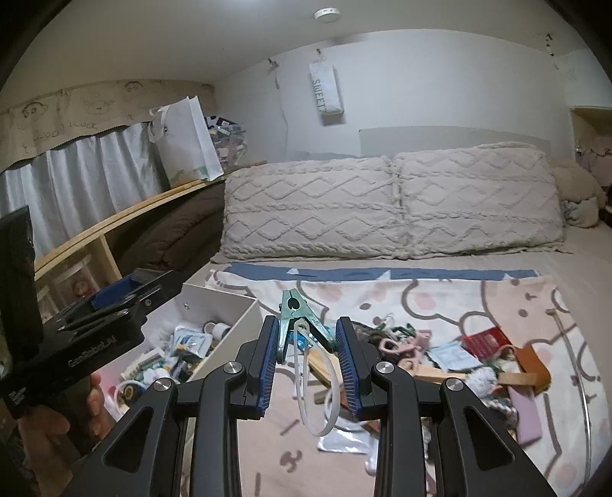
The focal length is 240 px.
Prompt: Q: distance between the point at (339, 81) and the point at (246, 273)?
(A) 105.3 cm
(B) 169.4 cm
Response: (A)

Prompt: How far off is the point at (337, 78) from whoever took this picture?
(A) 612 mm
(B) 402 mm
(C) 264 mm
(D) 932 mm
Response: (D)

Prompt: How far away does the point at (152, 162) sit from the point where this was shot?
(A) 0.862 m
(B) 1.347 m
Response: (A)

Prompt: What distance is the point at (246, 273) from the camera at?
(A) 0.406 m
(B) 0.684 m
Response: (B)

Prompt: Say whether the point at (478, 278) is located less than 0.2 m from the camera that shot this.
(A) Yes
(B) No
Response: (B)

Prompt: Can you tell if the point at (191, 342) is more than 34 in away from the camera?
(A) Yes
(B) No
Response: (B)

